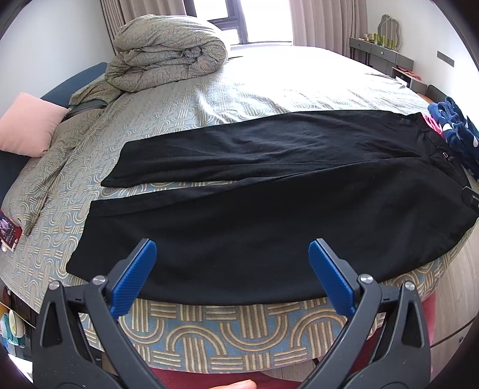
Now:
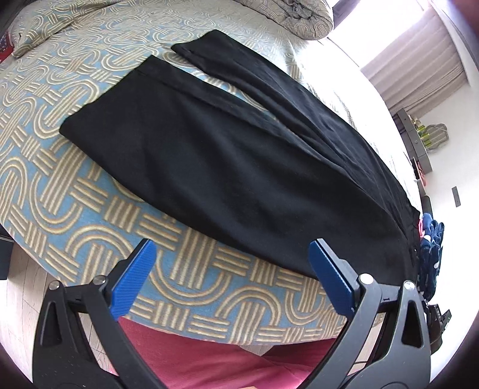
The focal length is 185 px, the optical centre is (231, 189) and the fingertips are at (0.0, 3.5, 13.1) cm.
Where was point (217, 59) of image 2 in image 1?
[132, 170]
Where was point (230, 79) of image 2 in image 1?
[145, 179]
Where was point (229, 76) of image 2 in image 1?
[144, 177]
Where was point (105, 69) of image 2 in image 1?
[76, 224]
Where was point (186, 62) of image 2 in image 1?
[114, 189]
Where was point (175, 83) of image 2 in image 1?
[111, 212]
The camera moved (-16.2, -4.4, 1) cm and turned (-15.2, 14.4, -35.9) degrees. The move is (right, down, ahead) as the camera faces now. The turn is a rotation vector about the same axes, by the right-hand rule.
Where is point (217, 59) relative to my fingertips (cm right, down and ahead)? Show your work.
Match in image 1: (132, 170)
Lens distortion: too large to triangulate
Estimated depth: about 23.1 cm
Right of the camera: about -2.1 cm
Down from the camera: about -19.9 cm
Offset = (right, down, depth) - fingertips = (-2.1, -19.9, 23.1) - (0.0, 3.5, 13.1) = (-2.1, -23.4, 10.0) cm
Would closing now pinch that exact spot? no
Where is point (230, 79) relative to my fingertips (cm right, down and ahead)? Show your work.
Match in image 1: (145, 179)
Lens distortion: too large to triangulate
Estimated depth: about 22.7 cm
Right of the camera: about -0.1 cm
Down from the camera: about -15.6 cm
Offset = (right, down, depth) - fingertips = (-0.1, -15.6, 22.7) - (0.0, 3.5, 13.1) = (-0.1, -19.1, 9.6) cm
Would closing now pinch that exact spot? no
